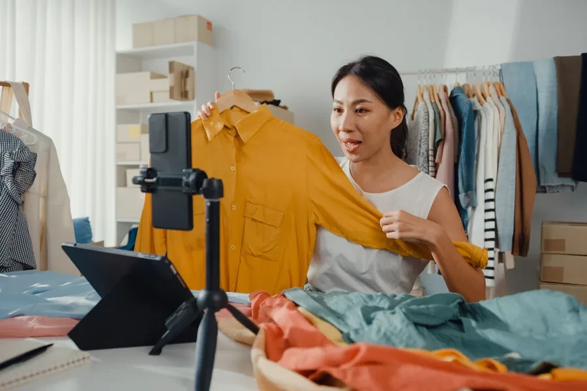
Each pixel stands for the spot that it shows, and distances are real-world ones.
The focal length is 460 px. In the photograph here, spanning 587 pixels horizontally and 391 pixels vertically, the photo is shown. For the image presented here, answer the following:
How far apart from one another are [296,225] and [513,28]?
249 centimetres

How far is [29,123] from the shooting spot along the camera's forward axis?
2316mm

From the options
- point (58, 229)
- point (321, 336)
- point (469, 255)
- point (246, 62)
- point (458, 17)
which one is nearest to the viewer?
point (321, 336)

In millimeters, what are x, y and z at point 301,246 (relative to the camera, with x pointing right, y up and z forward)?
(25, -166, 1528)

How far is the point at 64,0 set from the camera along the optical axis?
3684 mm

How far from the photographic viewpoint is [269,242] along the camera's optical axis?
154 cm

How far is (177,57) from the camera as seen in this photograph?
156 inches

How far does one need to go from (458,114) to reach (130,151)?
244 cm

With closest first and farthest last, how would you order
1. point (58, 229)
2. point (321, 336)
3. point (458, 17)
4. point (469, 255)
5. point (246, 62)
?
point (321, 336)
point (469, 255)
point (58, 229)
point (458, 17)
point (246, 62)

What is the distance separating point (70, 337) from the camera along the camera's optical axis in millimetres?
785

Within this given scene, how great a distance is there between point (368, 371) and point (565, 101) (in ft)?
8.34

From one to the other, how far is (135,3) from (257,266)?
3.58m

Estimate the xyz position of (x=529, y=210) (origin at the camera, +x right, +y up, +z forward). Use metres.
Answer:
(1.27, -0.08, 2.50)

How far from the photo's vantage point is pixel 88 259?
33.2 inches

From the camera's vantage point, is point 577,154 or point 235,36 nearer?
point 577,154

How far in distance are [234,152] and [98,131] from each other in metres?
2.85

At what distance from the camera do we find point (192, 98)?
11.9 feet

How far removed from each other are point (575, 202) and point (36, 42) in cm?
394

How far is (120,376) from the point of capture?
2.36 feet

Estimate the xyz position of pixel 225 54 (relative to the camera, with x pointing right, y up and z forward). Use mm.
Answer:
(-581, 1204, 3961)

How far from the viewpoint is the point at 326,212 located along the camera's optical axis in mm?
1474

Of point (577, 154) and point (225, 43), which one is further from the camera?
point (225, 43)

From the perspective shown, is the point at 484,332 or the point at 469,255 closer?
the point at 484,332
